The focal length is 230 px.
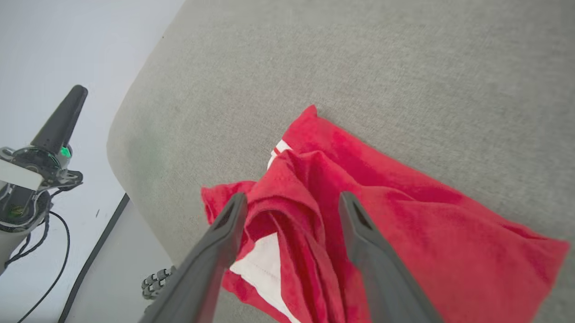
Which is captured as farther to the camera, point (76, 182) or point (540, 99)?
point (76, 182)

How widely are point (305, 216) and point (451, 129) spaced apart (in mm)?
128

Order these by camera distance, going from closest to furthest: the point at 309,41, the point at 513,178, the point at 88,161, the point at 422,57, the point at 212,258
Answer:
the point at 212,258
the point at 513,178
the point at 422,57
the point at 309,41
the point at 88,161

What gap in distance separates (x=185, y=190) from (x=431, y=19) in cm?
33.3

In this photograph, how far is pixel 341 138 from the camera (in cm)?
19.1

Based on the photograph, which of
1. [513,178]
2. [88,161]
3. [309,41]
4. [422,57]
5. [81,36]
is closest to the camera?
[513,178]

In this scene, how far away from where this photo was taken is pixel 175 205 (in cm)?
31.0

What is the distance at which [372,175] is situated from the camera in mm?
167

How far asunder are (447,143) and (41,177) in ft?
1.480

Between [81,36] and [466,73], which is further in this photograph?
[81,36]

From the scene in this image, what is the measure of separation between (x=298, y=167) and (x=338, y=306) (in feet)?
0.310

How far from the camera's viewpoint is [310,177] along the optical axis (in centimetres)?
17.2

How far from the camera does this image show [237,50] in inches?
12.52

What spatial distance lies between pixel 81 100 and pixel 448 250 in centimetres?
44.3

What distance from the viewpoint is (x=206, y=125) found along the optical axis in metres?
0.302

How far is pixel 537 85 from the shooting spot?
15.2 centimetres

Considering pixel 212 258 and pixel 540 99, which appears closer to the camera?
pixel 212 258

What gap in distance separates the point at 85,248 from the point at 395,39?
1.356 metres

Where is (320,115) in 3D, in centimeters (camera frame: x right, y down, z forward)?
(3.3, -4.5, 22.1)

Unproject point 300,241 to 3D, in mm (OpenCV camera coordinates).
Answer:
(9, 53, 150)

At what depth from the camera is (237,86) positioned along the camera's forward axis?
29.3 centimetres

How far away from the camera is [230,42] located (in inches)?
13.13

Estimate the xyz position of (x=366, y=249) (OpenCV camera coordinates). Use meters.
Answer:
(0.027, 0.030, 0.076)
